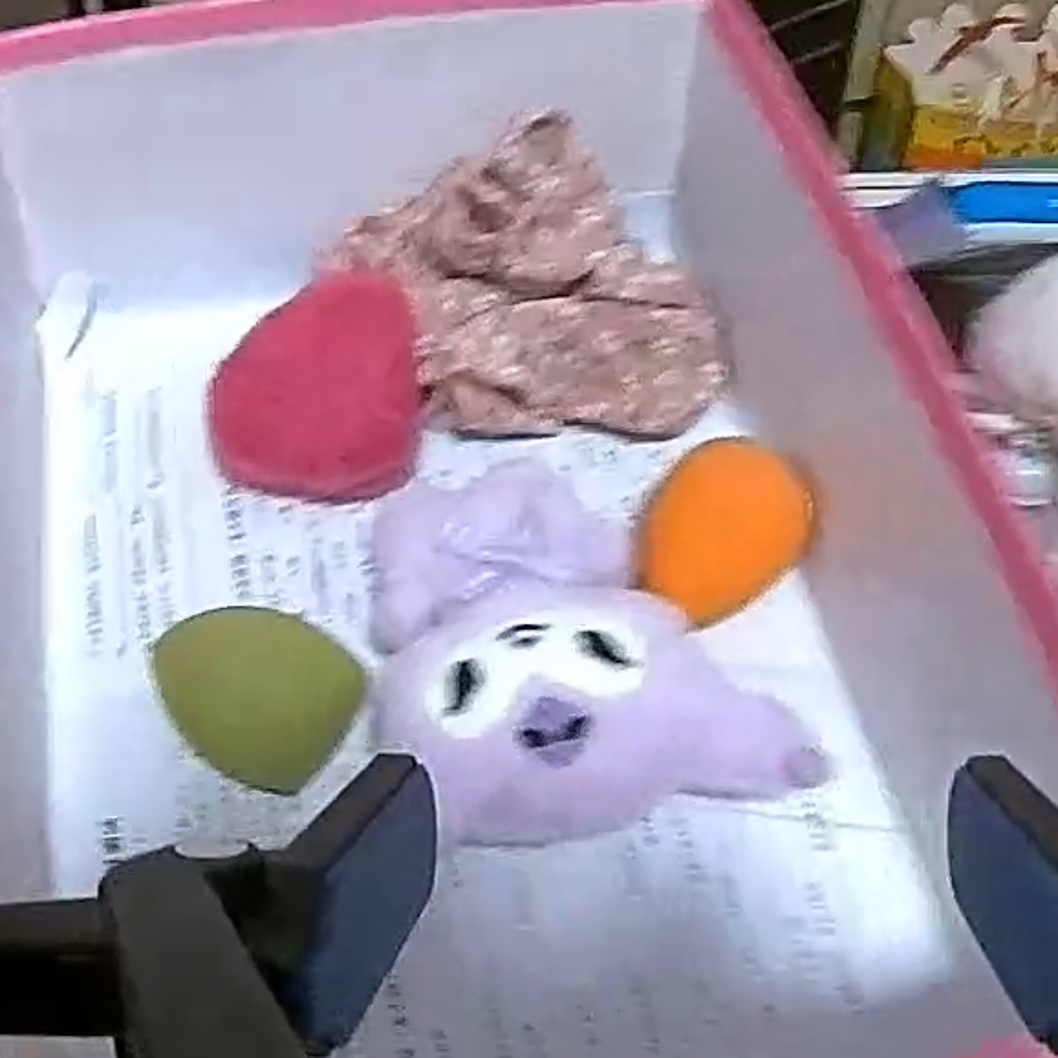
1. Between the red felt heart located at (317,398) and the orange sponge located at (725,520), what's the distance? No need to be exact.
approximately 110mm
2. How far does the red felt heart located at (317,398) lie from the point of view of this shot? No need to be exact.
approximately 348mm
3. Is the breadth of the red felt heart located at (317,398) smaller than 100mm?
yes
4. i need the depth for the orange sponge located at (725,520)
No need to be exact.
approximately 344mm
